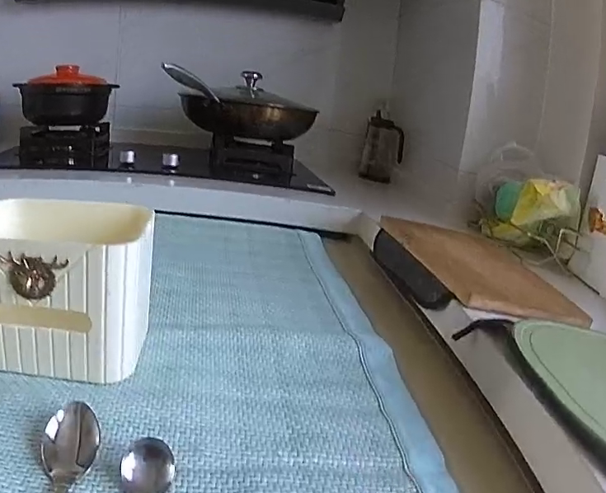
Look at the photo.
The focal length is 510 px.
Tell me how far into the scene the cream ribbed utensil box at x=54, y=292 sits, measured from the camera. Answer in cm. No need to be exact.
About 35 cm from the camera.
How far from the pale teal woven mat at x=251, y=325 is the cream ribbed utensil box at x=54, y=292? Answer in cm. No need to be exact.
Approximately 24 cm.
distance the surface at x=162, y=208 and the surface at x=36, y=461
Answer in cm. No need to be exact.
Best guess: 64 cm.
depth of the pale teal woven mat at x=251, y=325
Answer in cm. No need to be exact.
About 55 cm.
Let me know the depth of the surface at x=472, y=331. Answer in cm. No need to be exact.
Estimated at 51 cm.
